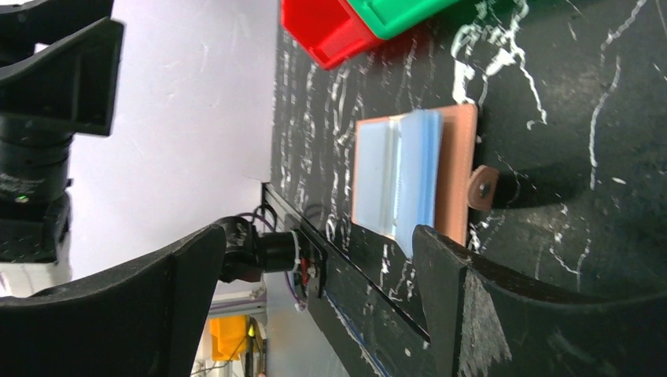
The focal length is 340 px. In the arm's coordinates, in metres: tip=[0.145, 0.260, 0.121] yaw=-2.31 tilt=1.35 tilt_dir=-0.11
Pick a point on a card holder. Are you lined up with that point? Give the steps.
Card holder: at (401, 169)
Going straight down, the gripper lands at: (503, 225)
Offset right in the image ≈ -0.075 m
Offset up in the image ≈ 0.038 m
Image right, in the arm's axes = (cos(yaw), sin(yaw)) = (cos(-2.31), sin(-2.31)) = (-0.674, -0.739)
Image up, in the arm's axes = (-sin(yaw), cos(yaw)) = (0.739, -0.674)
Move = offset right · image right + offset up · image up = -0.075 · (-0.674, -0.739) + 0.038 · (0.739, -0.674) = (0.079, 0.030) m
New position = tip + move = (0.145, 0.260) + (0.079, 0.030) = (0.224, 0.290) m
Length of the move = √(0.079² + 0.030²) = 0.085 m
Lined up (within 0.02 m)? 0.085 ≥ 0.02, so no
